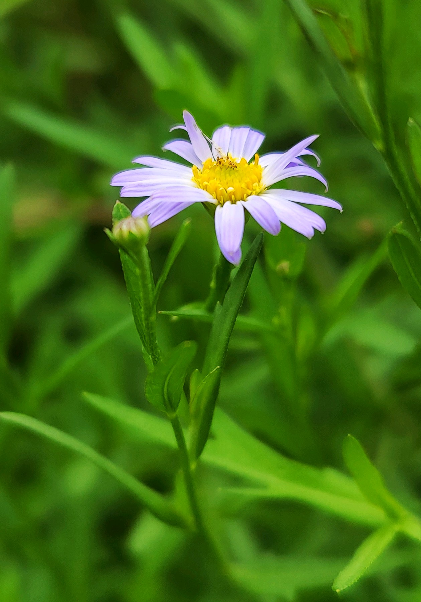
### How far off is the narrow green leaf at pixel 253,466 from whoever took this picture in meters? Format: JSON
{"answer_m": 0.131}

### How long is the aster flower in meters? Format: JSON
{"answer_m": 0.027}

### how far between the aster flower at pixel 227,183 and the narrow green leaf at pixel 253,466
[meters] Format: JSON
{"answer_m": 0.042}

